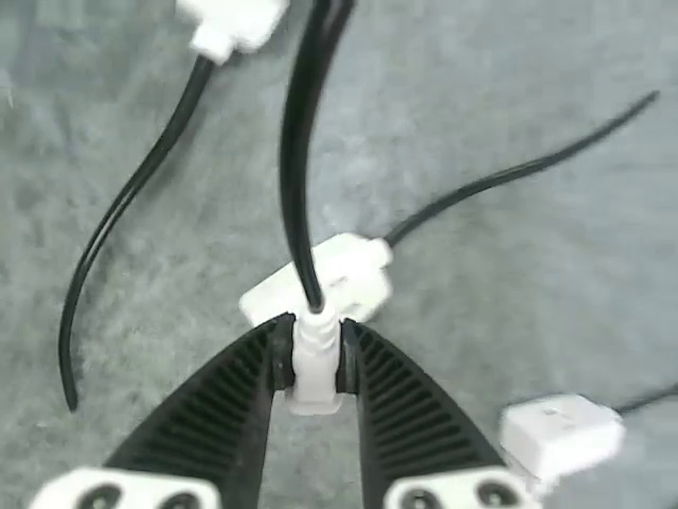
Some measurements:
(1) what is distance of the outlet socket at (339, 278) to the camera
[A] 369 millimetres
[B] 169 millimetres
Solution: [B]
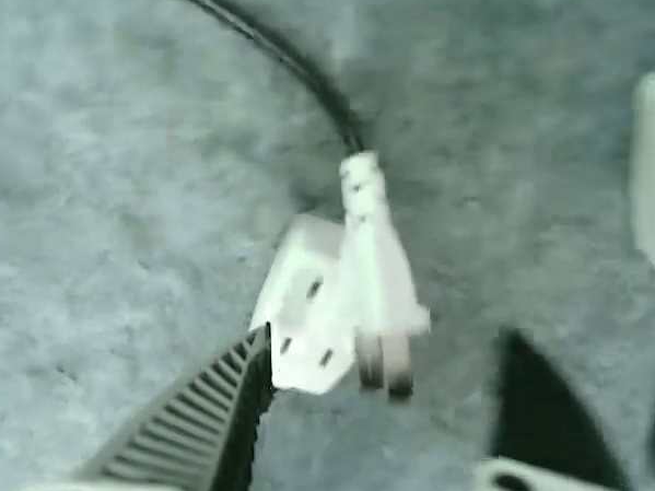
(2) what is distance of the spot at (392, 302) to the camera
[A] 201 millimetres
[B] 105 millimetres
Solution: [B]
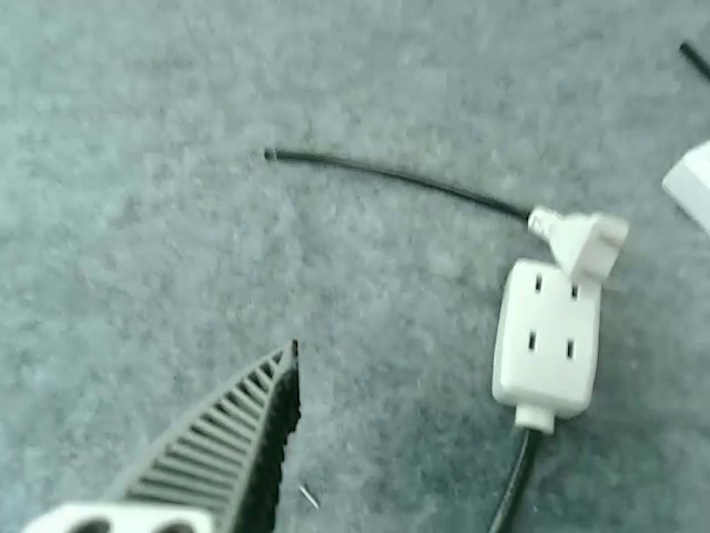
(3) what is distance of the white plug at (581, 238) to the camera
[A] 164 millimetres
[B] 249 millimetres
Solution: [A]
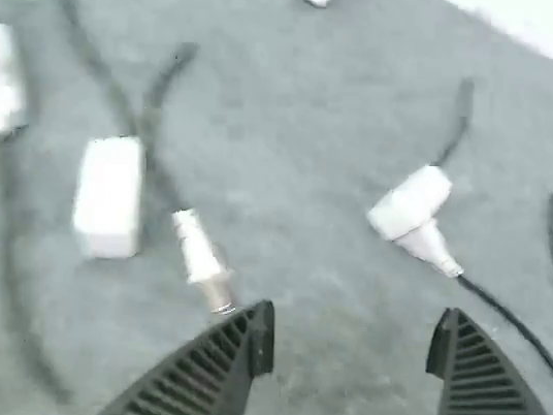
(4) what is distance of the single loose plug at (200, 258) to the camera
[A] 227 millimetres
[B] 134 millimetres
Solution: [A]
